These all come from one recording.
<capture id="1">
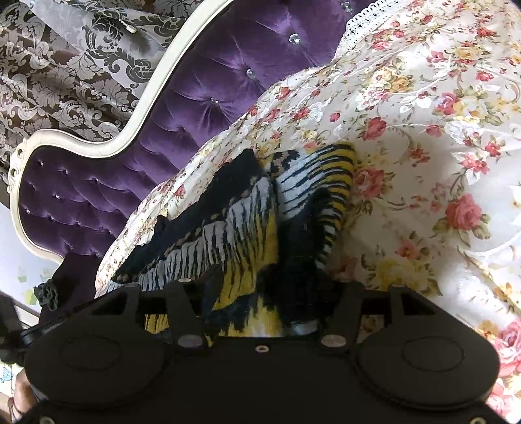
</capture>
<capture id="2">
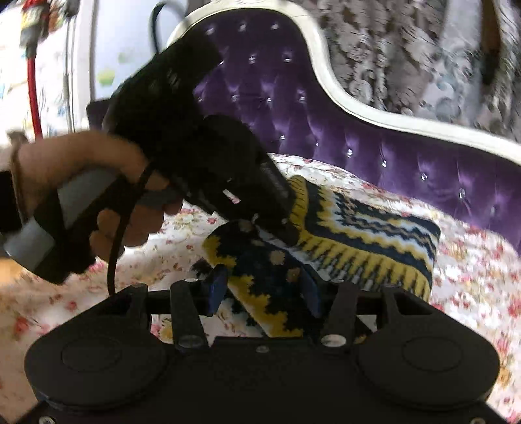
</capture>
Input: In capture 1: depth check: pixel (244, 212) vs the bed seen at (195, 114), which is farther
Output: The bed seen at (195, 114).
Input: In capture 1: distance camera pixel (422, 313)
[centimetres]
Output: 6.7 cm.
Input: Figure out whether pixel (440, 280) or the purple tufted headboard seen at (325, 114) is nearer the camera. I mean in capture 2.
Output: Pixel (440, 280).
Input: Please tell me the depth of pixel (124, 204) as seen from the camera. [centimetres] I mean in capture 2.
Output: 12.5 cm.
